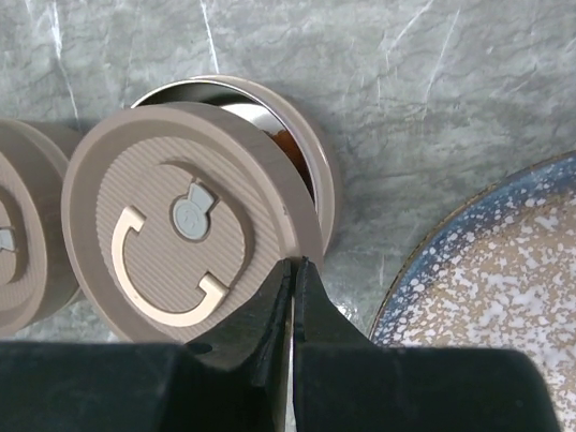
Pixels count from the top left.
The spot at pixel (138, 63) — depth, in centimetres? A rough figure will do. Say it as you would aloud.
Twenty-five centimetres.

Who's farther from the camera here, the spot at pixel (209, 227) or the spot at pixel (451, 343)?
The spot at pixel (451, 343).

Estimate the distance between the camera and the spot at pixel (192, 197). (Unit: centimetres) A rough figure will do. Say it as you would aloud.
Sixteen centimetres.

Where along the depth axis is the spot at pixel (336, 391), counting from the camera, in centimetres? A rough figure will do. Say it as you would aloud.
Three centimetres.

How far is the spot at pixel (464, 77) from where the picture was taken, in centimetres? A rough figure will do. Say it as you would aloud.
Twenty centimetres.

